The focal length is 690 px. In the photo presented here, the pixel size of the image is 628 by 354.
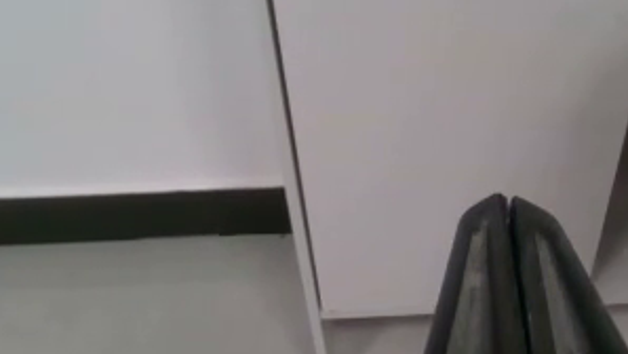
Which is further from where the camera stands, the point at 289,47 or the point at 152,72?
the point at 152,72

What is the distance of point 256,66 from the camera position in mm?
794

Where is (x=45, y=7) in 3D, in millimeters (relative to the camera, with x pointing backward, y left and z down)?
(-771, 261, -166)

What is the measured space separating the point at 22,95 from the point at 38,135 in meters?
0.05

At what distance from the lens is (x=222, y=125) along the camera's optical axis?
0.84 meters

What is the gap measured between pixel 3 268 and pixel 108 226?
132 mm

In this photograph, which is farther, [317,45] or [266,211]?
[266,211]

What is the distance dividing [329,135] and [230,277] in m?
0.35

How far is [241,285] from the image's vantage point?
86.5cm

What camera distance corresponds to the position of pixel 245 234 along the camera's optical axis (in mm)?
929

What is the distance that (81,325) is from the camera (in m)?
0.84

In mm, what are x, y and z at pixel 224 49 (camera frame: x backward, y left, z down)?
(-789, 91, -135)

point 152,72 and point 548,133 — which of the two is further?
point 152,72

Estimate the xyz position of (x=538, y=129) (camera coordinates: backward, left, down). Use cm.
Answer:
(-56.5, -19.0, -4.1)

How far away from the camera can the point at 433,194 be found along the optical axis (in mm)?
619

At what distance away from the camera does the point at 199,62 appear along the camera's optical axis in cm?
79.9

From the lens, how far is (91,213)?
0.92 m

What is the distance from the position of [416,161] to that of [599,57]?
176 millimetres

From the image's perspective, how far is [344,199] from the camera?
62.1 cm

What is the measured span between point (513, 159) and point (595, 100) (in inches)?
3.53

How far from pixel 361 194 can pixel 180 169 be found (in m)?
0.33
